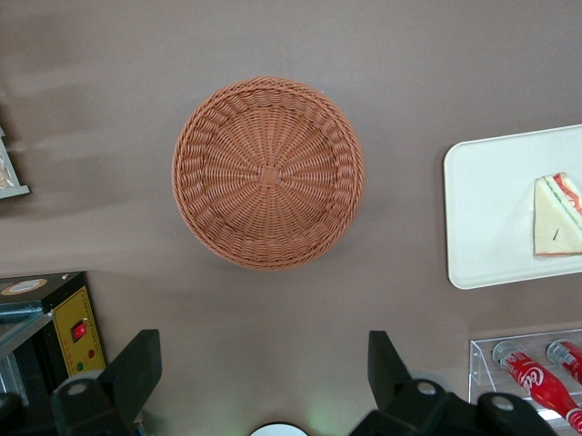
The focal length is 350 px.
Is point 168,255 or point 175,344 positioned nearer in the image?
point 168,255

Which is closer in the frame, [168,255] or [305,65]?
[305,65]

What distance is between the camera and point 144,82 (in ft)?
1.806

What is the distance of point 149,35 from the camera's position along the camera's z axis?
1.756 ft

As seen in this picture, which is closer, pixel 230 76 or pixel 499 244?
pixel 230 76

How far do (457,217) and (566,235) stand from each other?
0.538 feet

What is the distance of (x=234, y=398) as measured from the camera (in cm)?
69.4

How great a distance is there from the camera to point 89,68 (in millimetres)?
544

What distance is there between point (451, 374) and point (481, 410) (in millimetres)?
700

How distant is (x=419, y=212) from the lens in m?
0.613

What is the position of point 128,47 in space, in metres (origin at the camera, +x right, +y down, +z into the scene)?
(-0.253, -0.270, 0.539)

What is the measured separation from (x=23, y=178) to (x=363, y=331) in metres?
0.650

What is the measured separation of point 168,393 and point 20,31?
0.664 metres

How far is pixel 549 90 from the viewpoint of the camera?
0.571 metres

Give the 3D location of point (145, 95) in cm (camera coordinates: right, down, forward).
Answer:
(-23.5, -20.1, 55.5)

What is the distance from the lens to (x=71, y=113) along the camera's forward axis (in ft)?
1.833

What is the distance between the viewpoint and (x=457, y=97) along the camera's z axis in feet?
1.868

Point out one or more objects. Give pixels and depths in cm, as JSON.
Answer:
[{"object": "basket", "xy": [268, 172], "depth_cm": 57.6}, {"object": "tray", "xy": [483, 209], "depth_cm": 61.4}, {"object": "sandwich", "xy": [556, 216], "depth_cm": 57.6}]
